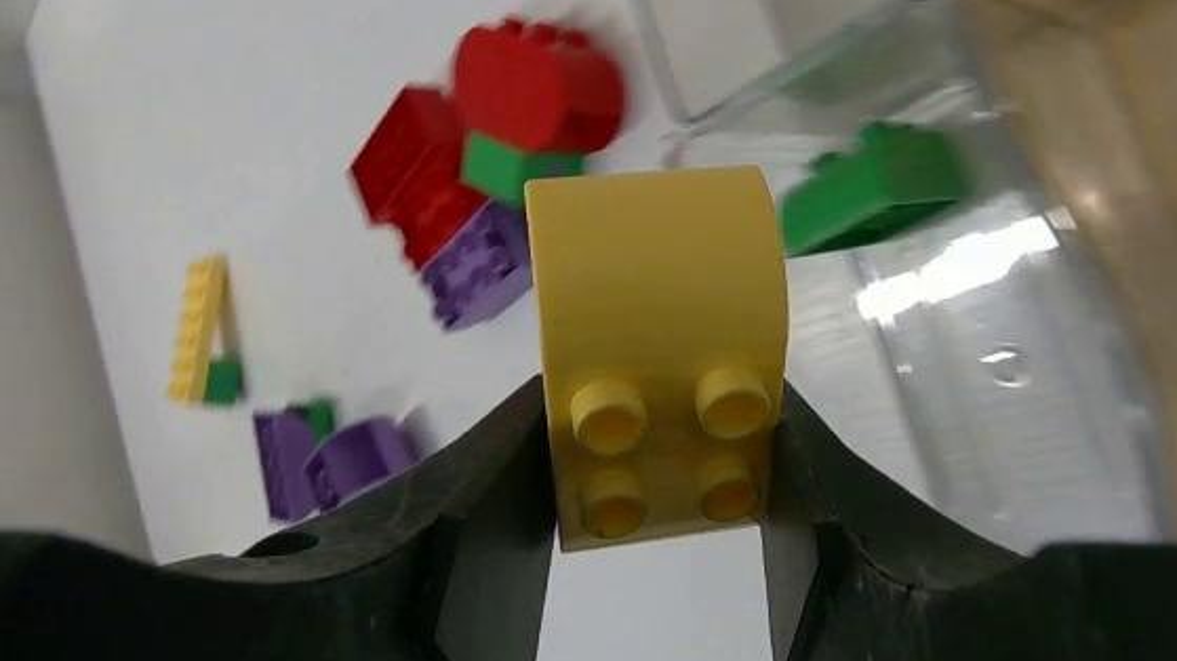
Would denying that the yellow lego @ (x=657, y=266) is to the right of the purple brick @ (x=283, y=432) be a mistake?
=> yes
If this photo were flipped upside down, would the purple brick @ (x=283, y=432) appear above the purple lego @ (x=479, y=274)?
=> yes
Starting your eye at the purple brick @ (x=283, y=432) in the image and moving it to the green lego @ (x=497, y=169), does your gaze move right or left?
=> right
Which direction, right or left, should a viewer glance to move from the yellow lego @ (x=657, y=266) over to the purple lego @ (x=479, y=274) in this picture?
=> left
